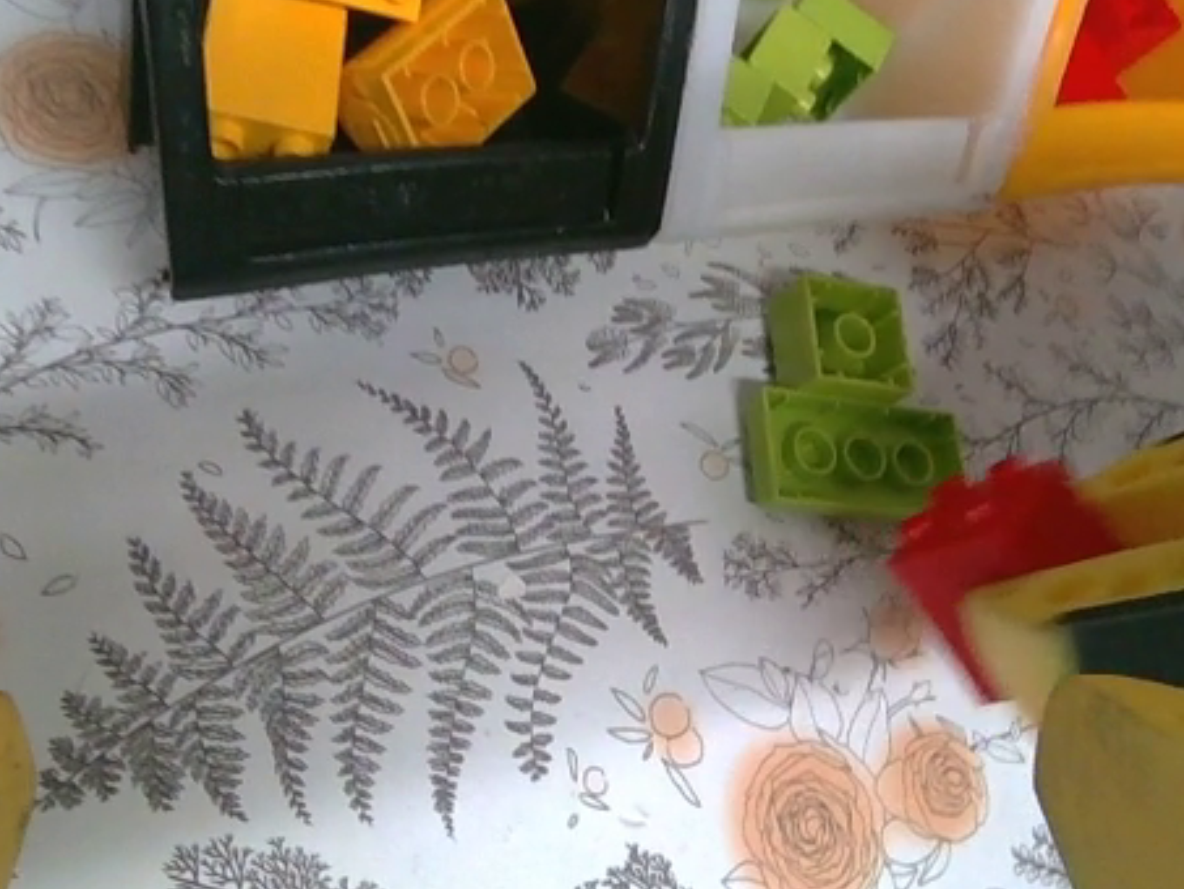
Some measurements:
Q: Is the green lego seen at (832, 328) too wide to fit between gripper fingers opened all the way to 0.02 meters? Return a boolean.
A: True
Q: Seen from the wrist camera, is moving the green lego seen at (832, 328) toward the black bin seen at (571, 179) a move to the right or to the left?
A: Left.
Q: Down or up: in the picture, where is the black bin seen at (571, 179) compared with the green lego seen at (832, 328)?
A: Up.
